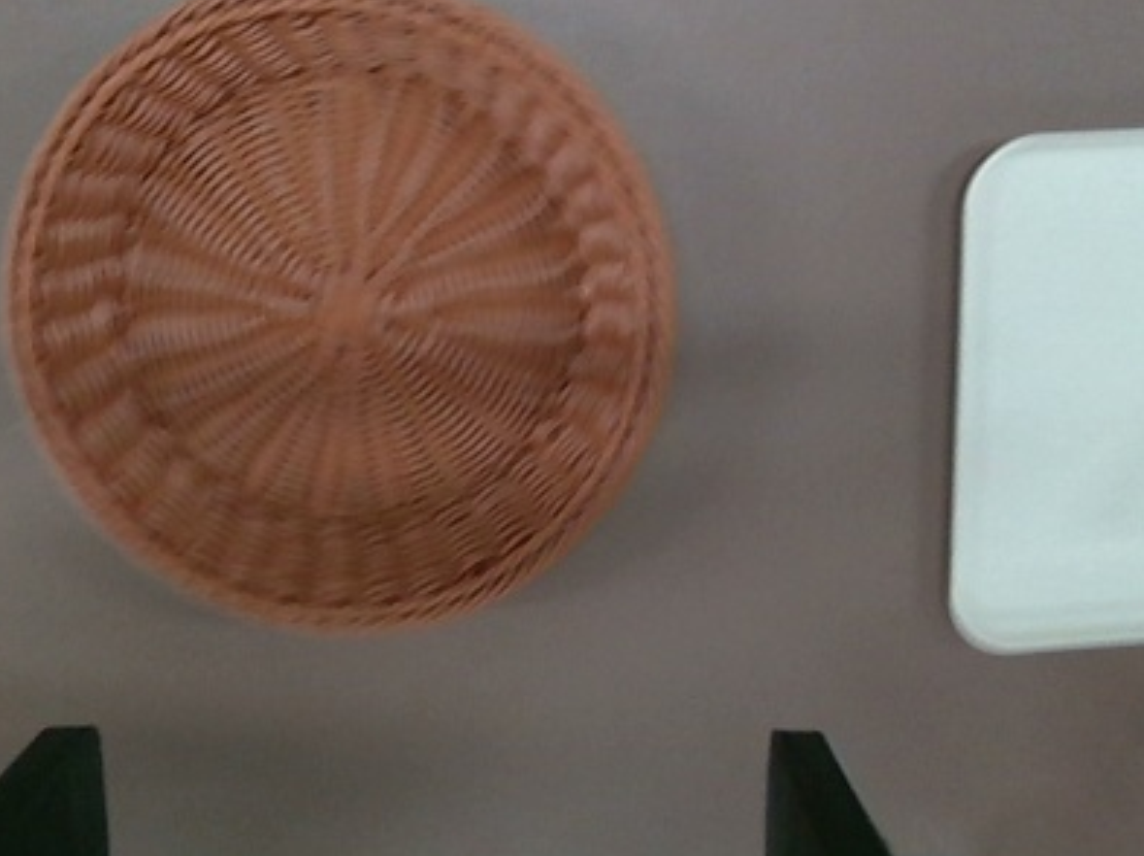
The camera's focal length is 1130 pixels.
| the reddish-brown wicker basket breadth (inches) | 11 |
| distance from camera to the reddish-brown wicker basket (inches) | 21 |
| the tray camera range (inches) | 23 |
